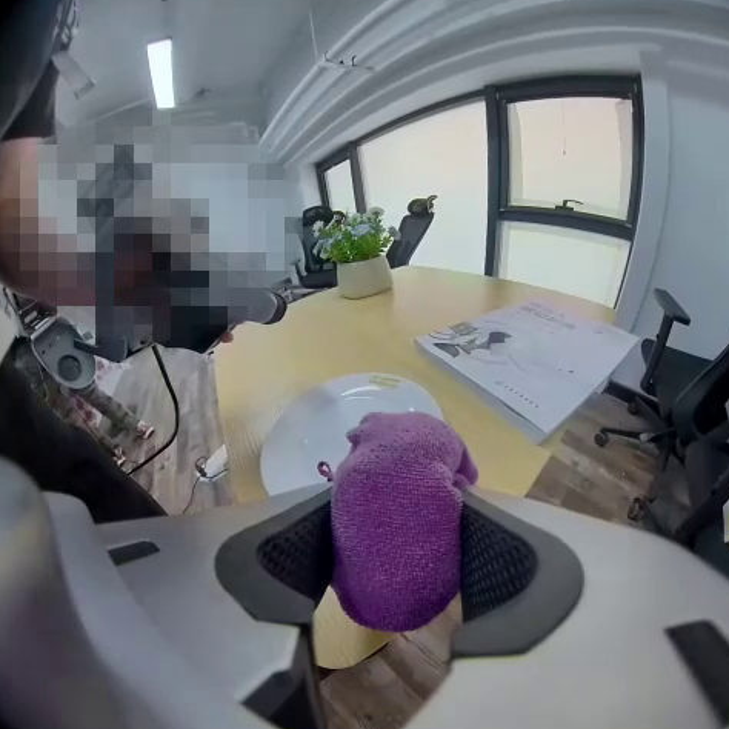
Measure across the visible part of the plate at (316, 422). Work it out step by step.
True size ≈ 15.7 cm
Edges: (260, 465), (413, 383)
Size in the image = √((413 − 260)² + (465 − 383)²) = 174 px
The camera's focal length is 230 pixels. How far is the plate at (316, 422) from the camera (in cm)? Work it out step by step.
Depth = focal length × true size / size in the image = 230 × 15.7 / 174 = 20.8 cm
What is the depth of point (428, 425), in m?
0.098
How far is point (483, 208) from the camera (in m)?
1.438
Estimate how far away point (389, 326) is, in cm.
36.2
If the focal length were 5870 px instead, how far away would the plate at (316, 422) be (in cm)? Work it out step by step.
Depth = focal length × true size / size in the image = 5870 × 15.7 / 174 = 529.6 cm
